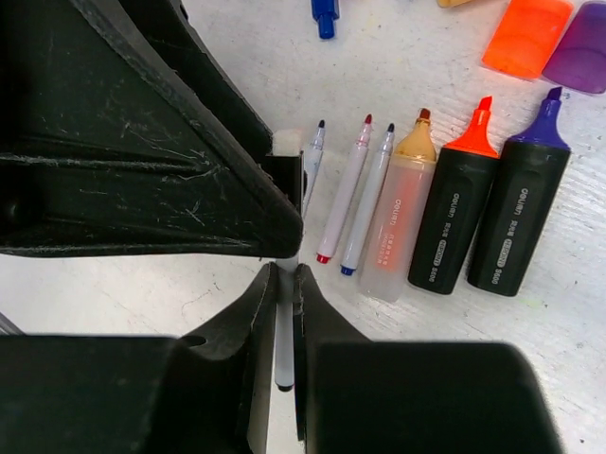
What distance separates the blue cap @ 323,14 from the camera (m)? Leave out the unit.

0.202

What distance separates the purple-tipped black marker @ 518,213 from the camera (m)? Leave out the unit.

0.173

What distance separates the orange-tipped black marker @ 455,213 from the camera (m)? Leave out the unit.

0.183

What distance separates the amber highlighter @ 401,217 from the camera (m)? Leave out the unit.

0.193

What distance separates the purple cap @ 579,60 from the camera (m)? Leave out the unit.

0.158

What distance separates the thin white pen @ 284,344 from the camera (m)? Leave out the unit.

0.154

